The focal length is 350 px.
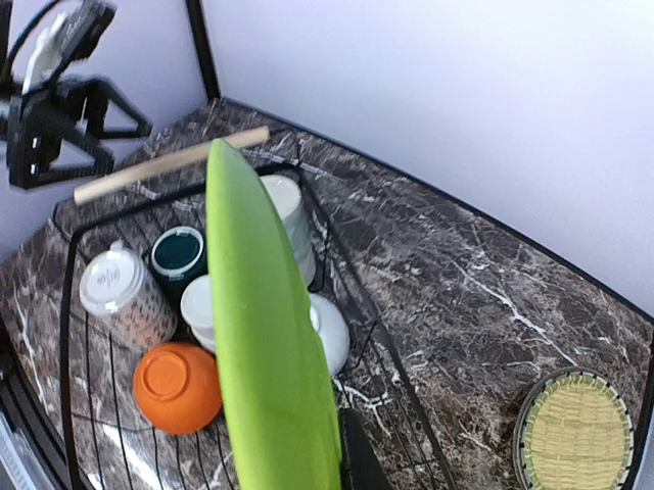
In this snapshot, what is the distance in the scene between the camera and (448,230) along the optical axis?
0.550 m

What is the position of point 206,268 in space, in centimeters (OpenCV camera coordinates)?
(-13.2, 2.8, 40.3)

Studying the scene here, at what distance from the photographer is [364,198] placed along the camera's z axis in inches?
23.47

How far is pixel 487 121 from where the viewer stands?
478mm

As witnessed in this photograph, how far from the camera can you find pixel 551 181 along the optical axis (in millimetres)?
463

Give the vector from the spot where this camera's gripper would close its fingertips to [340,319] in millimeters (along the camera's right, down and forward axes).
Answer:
(26, 32, 300)

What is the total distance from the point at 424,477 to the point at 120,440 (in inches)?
15.00

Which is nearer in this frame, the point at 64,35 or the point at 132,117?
the point at 64,35

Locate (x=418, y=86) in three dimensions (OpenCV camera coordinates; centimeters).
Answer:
(16.5, -26.0, 51.6)

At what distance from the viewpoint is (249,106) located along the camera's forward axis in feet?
2.655

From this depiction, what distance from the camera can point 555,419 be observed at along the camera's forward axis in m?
0.324

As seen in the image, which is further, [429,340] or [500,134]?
[500,134]

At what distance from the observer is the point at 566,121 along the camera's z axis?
1.273ft

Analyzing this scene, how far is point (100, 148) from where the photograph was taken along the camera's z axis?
0.210 metres

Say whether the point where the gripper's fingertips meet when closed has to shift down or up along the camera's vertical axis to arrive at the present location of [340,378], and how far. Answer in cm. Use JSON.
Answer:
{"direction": "down", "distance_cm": 11.3}

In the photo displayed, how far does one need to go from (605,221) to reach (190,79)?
954 millimetres

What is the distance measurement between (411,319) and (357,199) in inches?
9.14

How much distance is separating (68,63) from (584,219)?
69.0 centimetres

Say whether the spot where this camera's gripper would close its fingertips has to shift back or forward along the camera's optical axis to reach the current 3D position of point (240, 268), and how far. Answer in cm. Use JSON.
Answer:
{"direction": "back", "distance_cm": 2.6}

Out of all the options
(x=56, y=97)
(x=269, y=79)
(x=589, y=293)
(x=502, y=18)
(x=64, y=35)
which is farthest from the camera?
(x=269, y=79)

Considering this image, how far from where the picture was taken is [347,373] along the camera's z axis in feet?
1.371

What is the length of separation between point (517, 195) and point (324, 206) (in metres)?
0.334

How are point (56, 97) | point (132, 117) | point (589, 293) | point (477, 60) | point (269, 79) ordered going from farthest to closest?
point (269, 79) → point (589, 293) → point (477, 60) → point (132, 117) → point (56, 97)

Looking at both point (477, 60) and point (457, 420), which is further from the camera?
point (477, 60)

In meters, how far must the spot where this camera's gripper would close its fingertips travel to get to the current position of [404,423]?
0.341

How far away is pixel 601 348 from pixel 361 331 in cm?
39.1

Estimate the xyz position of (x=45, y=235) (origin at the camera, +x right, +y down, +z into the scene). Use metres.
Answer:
(-0.555, -0.021, 0.566)
